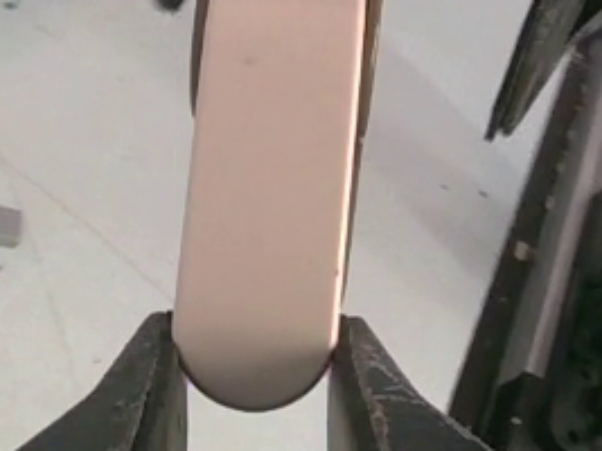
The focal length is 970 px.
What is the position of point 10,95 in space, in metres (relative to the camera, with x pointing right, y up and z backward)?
(-0.112, 0.050, -0.368)

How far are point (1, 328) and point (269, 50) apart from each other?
21.8 cm

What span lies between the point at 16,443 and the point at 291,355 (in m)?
0.206

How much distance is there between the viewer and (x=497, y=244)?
50.6cm

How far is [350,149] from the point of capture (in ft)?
0.426

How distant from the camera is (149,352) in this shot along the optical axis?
122 mm

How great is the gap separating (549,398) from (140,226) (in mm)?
211

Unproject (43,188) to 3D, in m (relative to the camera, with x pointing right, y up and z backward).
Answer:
(-0.096, 0.014, -0.356)

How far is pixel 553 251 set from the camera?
524 millimetres

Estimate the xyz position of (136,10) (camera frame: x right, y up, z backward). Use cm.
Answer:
(-7.4, 9.7, -43.2)

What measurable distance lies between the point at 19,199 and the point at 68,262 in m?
0.029

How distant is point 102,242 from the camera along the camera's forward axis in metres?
0.360

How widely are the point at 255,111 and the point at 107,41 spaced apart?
30.0 cm

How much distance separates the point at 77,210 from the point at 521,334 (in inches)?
9.20

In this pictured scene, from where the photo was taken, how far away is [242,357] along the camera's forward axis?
124mm

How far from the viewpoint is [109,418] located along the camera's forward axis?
0.326 ft

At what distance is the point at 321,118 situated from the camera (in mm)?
130

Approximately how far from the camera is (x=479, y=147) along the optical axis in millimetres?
540
